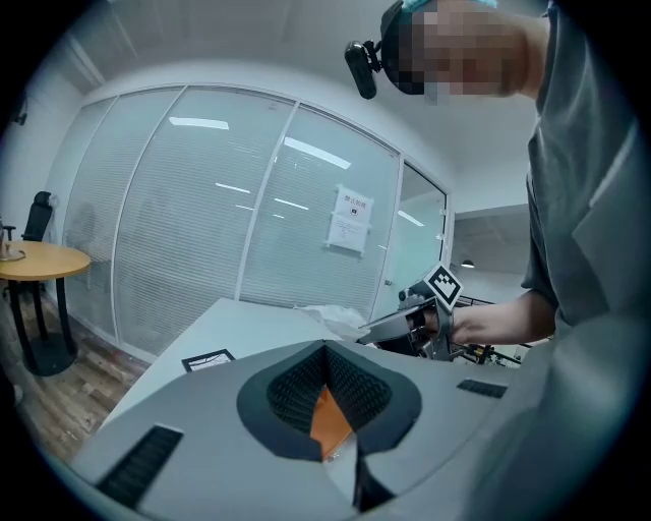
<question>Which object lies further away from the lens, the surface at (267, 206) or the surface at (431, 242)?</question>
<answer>The surface at (431, 242).</answer>
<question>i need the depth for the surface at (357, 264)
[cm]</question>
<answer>120.7 centimeters.</answer>
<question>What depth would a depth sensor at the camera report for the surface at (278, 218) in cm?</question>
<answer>98.3 centimeters.</answer>
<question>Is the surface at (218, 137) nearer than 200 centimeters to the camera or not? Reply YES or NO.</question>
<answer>YES.</answer>
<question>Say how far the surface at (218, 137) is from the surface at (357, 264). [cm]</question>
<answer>143.4 centimeters.</answer>
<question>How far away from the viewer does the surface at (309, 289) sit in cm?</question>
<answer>109.1 centimeters.</answer>
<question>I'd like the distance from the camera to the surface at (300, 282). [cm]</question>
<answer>106.4 centimeters.</answer>
